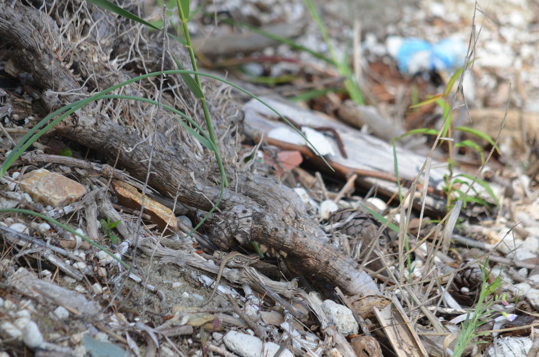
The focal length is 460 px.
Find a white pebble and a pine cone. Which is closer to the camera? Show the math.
White pebble: pixel (340, 317), depth: about 39.1 cm
Pine cone: pixel (365, 235), depth: about 47.3 cm
Compare the depths: 39.1 < 47.3
Closer: white pebble
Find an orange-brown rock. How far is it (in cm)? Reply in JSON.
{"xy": [149, 205], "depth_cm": 41.0}
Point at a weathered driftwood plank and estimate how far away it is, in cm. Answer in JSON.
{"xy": [355, 150], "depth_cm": 63.1}
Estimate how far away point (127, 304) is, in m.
0.35
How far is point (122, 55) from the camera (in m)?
0.50
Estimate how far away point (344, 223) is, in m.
0.49
